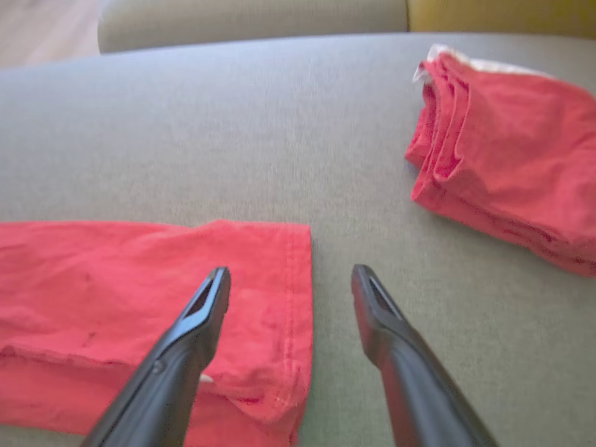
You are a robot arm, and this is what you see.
### What distance separates point x=338, y=203 from the camera?
(A) 37 centimeters
(B) 16 centimeters
(C) 24 centimeters
C

### From the camera's point of view, is point x=477, y=170 or point x=162, y=185 farther away?
(A) point x=162, y=185
(B) point x=477, y=170
A

### Say whether point x=210, y=210 is located less than 15 centimeters from the camera that shot this.
(A) No
(B) Yes
A

### Which one's nearer, point x=307, y=46 or point x=511, y=307?
(A) point x=511, y=307
(B) point x=307, y=46
A

### I need to know if point x=19, y=335 is closer than 10 centimeters to the camera.
(A) Yes
(B) No
B

